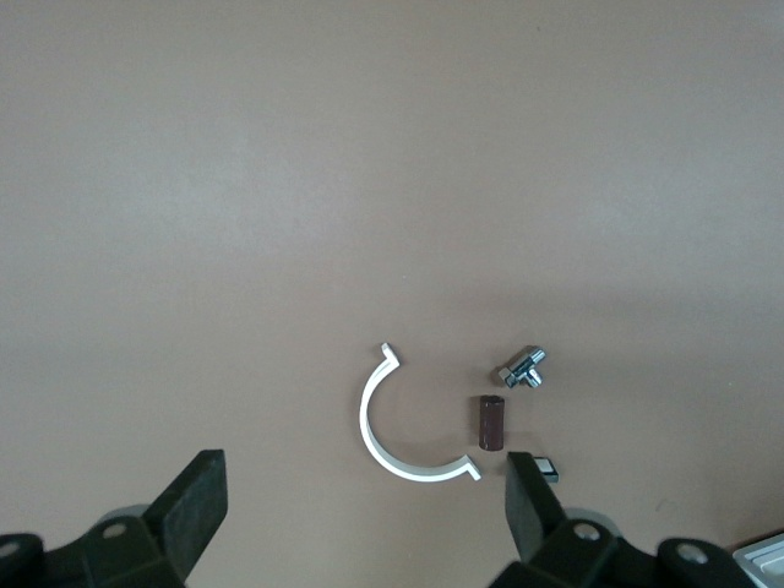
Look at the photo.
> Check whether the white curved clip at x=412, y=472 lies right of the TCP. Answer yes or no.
yes
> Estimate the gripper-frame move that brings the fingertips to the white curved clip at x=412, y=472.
right by 1.2 inches, down by 7.3 inches, forward by 15.8 inches
